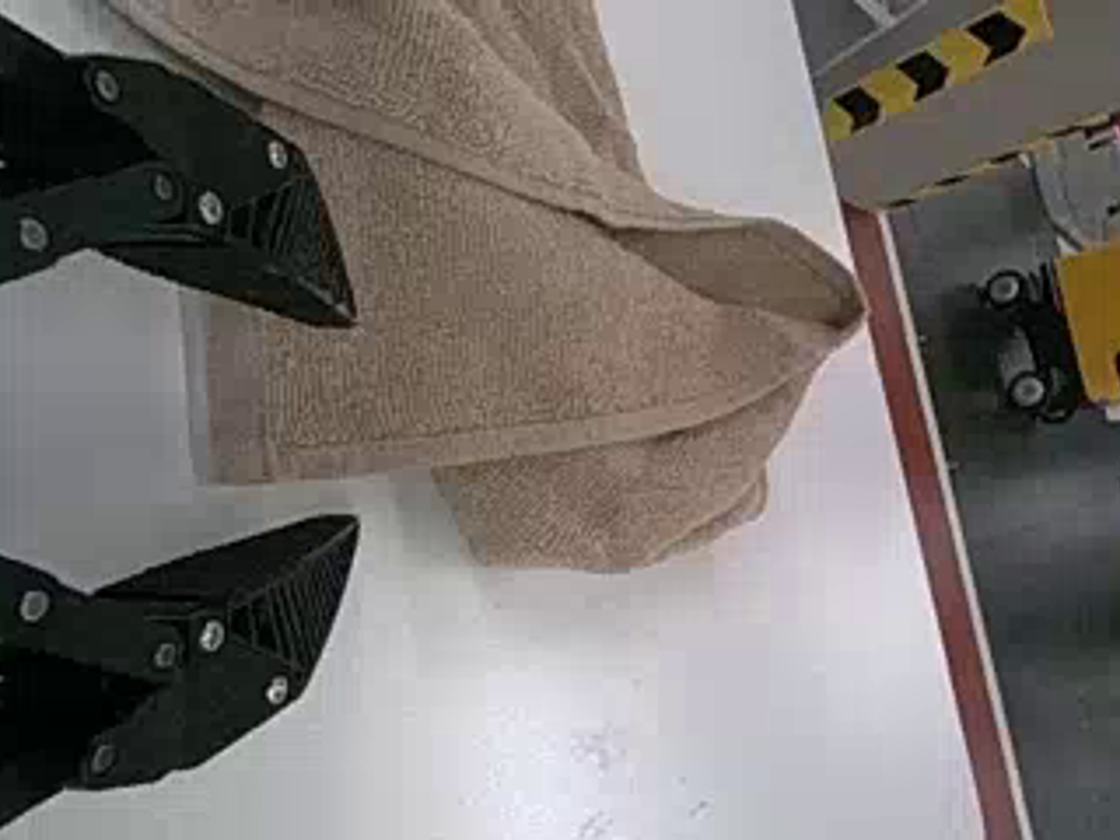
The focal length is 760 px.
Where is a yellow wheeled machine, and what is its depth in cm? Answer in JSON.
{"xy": [1093, 351], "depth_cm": 347.1}
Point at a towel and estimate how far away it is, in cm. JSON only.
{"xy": [582, 351], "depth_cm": 26.6}
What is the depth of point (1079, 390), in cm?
368.3
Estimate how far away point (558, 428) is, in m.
0.26
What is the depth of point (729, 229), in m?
0.30
